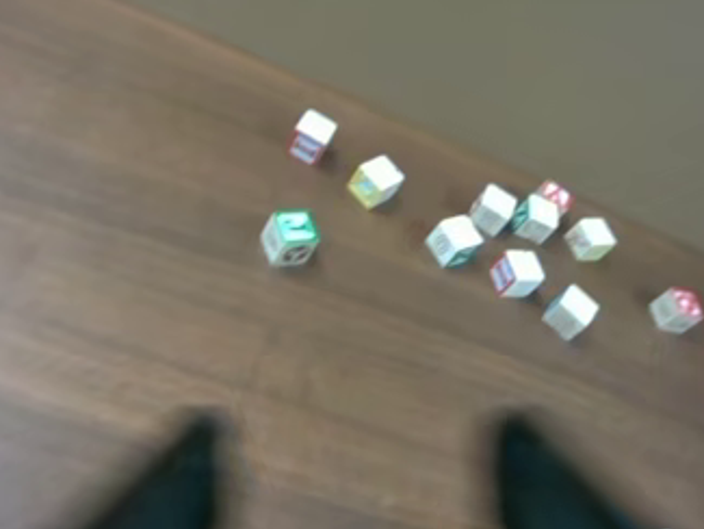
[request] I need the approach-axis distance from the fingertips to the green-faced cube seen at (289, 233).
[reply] Roughly 37.8 cm.
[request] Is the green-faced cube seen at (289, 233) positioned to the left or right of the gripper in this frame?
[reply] Left.
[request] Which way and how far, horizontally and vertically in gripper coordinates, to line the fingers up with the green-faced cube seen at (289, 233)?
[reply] Left: 5.9 cm, down: 18.1 cm.
